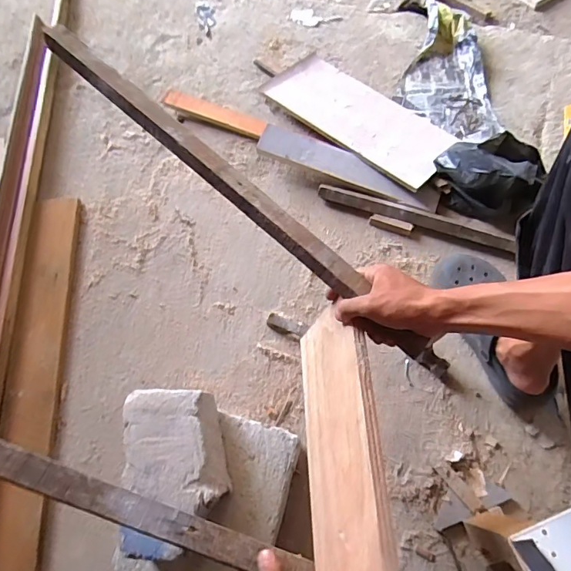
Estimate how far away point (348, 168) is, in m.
0.833
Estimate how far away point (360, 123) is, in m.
0.887
